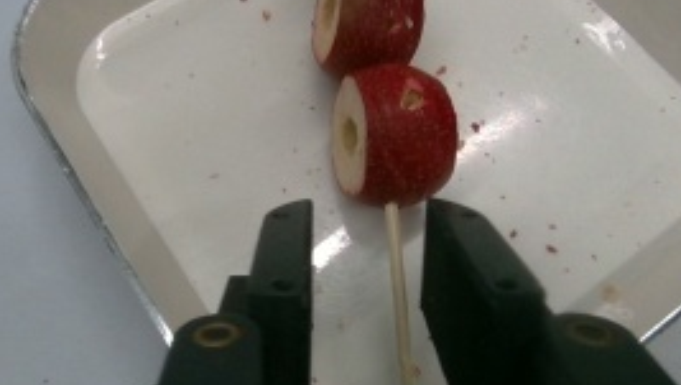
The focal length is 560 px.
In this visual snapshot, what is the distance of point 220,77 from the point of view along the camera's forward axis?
0.479ft

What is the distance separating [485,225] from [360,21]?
0.047 meters

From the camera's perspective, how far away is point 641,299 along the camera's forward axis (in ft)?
0.416

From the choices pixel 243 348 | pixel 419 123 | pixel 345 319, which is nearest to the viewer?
pixel 243 348

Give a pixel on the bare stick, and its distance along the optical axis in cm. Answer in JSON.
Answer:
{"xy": [401, 317], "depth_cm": 11.8}

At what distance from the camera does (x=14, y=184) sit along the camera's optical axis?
136mm

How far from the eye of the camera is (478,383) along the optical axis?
75 mm

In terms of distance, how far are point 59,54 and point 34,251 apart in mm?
51

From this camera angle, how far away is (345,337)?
0.123 metres

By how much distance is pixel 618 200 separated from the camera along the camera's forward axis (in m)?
0.139

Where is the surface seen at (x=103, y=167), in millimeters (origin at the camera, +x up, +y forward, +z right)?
(6, 133, -58)

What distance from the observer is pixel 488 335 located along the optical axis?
0.236 ft

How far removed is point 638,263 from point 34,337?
14.3 cm

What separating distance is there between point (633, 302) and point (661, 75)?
0.065 meters

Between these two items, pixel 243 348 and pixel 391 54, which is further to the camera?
pixel 391 54

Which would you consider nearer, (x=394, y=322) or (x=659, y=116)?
(x=394, y=322)

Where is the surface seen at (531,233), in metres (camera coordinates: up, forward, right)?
(-0.010, 0.135, 0.046)

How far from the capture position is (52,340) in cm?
12.3

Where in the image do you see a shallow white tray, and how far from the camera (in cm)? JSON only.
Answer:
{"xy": [44, 62], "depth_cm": 13.4}
